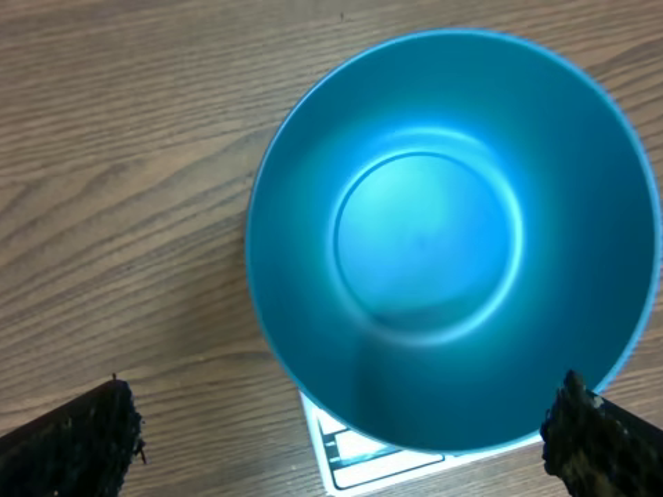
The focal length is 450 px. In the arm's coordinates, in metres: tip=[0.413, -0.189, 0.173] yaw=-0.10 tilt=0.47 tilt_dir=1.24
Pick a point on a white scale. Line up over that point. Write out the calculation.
White scale: at (365, 464)
Spot straight below the gripper: (321, 319)
Error right in the image ≈ 0.029 m
Error up in the image ≈ -0.094 m
Image right, in the arm's axes = (cos(yaw), sin(yaw)) = (cos(-0.10), sin(-0.10)) = (0.995, -0.100)
Image up, in the arm's axes = (-sin(yaw), cos(yaw)) = (0.100, 0.995)
Move = error right × image right + error up × image up = 0.029 × (0.995, -0.100) + (-0.094) × (0.100, 0.995) = (0.019, -0.096) m
Goal = tip + move = (0.413, -0.189) + (0.019, -0.096) = (0.432, -0.285) m
Length of the move = √(0.019² + (-0.096)²) = 0.098 m
Lined up already (within 0.02 m)? 0.098 ≥ 0.02, so no
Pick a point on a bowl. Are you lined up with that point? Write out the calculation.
Bowl: at (453, 222)
Spot straight below the gripper: (321, 319)
Error right in the image ≈ 0.071 m
Error up in the image ≈ 0.048 m
Image right, in the arm's axes = (cos(yaw), sin(yaw)) = (cos(-0.10), sin(-0.10)) = (0.995, -0.100)
Image up, in the arm's axes = (-sin(yaw), cos(yaw)) = (0.100, 0.995)
Move = error right × image right + error up × image up = 0.071 × (0.995, -0.100) + 0.048 × (0.100, 0.995) = (0.075, 0.041) m
Goal = tip + move = (0.413, -0.189) + (0.075, 0.041) = (0.488, -0.148) m
Length of the move = √(0.075² + 0.041²) = 0.085 m
Lined up (within 0.02 m)? 0.085 ≥ 0.02, so no
